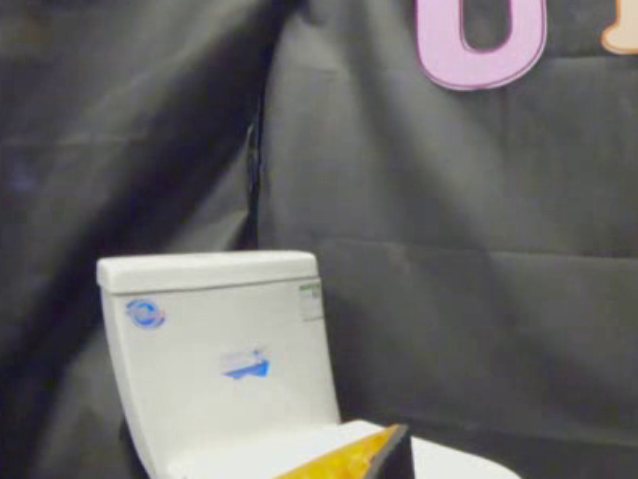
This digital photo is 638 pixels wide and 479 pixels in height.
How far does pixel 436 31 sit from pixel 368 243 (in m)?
0.472

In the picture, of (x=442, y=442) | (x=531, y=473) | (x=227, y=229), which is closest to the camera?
(x=531, y=473)

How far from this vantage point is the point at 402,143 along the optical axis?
0.955 meters

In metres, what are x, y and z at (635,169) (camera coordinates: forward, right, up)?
(0.679, 0.467, 0.125)

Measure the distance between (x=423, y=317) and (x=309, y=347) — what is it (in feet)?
0.749

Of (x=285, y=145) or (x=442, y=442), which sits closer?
(x=442, y=442)

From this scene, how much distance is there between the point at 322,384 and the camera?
888 millimetres

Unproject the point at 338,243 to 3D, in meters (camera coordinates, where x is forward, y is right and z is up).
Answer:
(1.061, 0.038, -0.009)

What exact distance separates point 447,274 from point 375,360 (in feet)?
0.880

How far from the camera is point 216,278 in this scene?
767mm

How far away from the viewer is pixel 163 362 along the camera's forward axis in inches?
27.98

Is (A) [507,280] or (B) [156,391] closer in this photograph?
(B) [156,391]

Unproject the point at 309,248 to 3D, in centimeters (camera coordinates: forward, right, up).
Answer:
(109.6, -2.1, -2.0)

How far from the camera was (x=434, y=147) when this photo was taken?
2.986 feet

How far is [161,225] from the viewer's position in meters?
1.010

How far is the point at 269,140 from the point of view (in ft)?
3.681

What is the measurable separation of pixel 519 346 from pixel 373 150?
1.638ft

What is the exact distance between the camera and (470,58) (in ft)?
2.749

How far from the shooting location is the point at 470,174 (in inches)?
34.11

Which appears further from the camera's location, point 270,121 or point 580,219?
point 270,121

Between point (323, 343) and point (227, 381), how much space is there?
0.199 m

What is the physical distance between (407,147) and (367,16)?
335 mm

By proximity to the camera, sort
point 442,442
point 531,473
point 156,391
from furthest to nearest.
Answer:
point 442,442 > point 531,473 > point 156,391
